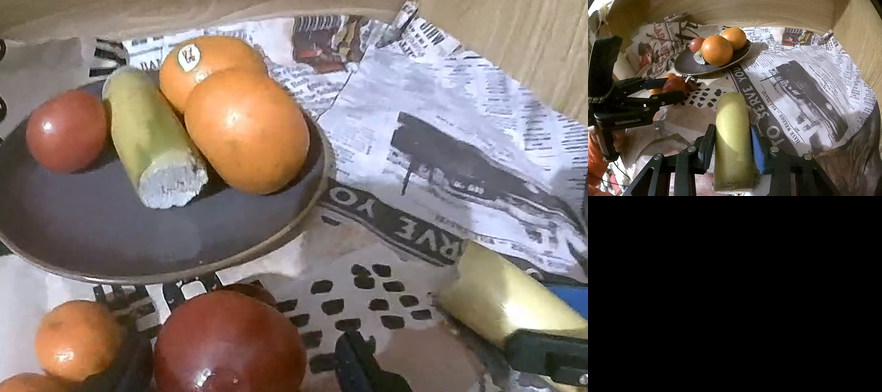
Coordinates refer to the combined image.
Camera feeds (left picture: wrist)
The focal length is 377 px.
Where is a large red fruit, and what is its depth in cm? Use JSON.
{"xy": [230, 363], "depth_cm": 10.1}
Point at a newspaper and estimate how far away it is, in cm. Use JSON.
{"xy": [459, 143], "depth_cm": 25.1}
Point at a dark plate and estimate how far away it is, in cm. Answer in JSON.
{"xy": [98, 241], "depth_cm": 16.2}
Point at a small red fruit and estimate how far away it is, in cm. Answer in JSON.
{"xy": [66, 131], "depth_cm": 16.9}
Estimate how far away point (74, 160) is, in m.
0.18
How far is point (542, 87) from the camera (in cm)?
24.4
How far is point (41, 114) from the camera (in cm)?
16.8
